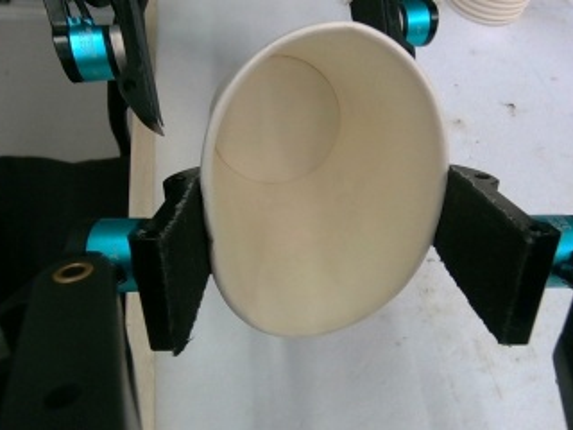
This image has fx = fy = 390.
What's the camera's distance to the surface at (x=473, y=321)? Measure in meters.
0.206 meters
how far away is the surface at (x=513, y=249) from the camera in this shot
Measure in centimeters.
7.8 centimeters
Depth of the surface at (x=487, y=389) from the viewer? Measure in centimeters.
19.1 centimeters
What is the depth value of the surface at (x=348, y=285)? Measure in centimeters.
12.6 centimeters
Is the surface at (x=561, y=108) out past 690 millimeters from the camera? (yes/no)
No
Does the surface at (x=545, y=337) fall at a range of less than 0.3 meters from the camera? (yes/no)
Yes
